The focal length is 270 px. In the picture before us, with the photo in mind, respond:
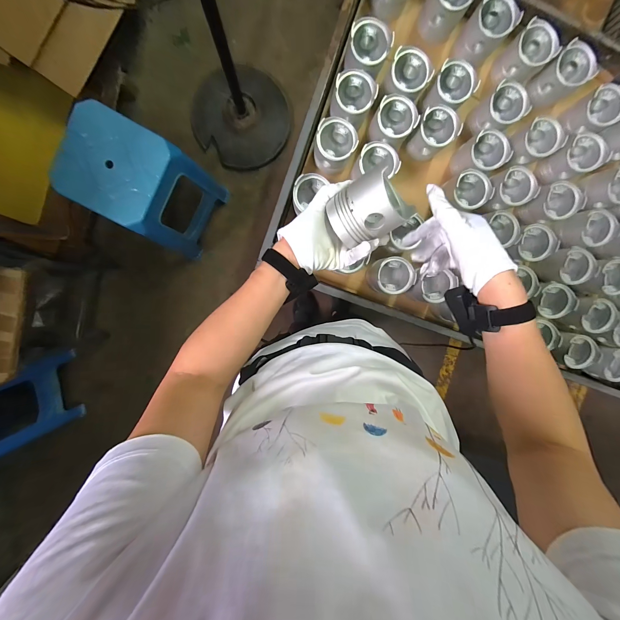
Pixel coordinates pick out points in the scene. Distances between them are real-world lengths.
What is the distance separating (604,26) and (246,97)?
142.8cm

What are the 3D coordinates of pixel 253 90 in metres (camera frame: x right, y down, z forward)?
(-0.225, -0.876, 1.061)

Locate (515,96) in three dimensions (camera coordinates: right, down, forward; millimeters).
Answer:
(444, -461, 575)

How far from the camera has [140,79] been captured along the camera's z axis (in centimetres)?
115.7

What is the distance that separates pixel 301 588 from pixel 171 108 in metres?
1.680

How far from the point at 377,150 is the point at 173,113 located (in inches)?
47.06

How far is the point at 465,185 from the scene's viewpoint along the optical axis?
0.619m

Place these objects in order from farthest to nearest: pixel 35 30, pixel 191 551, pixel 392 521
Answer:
pixel 35 30 > pixel 392 521 > pixel 191 551

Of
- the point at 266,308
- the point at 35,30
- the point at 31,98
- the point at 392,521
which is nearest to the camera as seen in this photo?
the point at 392,521

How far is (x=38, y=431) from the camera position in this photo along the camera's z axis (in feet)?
3.399

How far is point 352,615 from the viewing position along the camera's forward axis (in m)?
0.125

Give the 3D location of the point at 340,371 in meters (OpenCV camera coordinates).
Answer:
(0.037, 0.073, 0.317)

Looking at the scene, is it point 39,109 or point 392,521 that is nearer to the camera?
point 392,521

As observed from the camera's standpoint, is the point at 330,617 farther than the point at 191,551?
No

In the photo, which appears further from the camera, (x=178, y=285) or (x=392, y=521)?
(x=178, y=285)

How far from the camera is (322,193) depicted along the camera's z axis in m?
0.387

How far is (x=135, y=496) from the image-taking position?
18.0cm

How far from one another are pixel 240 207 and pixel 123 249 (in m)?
0.626

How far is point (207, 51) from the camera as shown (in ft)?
3.884

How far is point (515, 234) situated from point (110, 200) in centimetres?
106.3

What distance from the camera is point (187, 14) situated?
110.1 centimetres

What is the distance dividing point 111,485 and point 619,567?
1.131 ft

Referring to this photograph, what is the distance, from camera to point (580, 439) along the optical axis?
298mm
